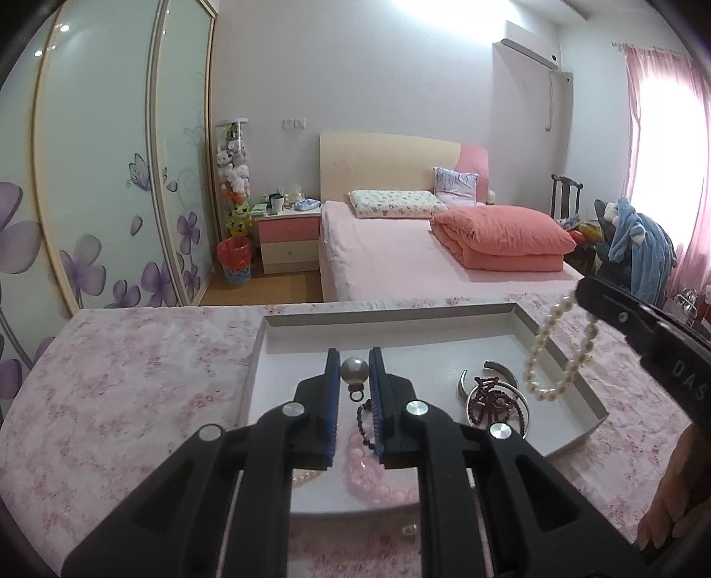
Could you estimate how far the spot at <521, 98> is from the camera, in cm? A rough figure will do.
181 centimetres, roughly.
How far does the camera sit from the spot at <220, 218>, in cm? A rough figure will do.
Looks like 196 centimetres.
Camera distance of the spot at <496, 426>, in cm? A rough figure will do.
Roughly 6 centimetres from the viewpoint.
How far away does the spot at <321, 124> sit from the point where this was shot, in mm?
Maybe 1822 millimetres.
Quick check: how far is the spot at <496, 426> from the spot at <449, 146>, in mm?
I'd say 2416 millimetres.
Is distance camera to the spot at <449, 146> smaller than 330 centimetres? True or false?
true
